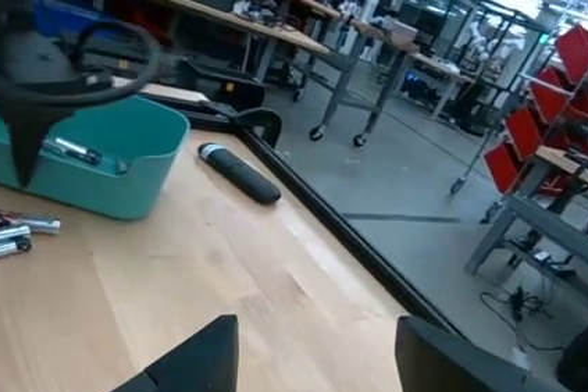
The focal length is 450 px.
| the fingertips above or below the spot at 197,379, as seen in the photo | above |
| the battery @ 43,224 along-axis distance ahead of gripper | 0.262m |
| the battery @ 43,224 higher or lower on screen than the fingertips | higher |
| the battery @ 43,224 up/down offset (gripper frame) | 0.054m down |
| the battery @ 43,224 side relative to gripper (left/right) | left |
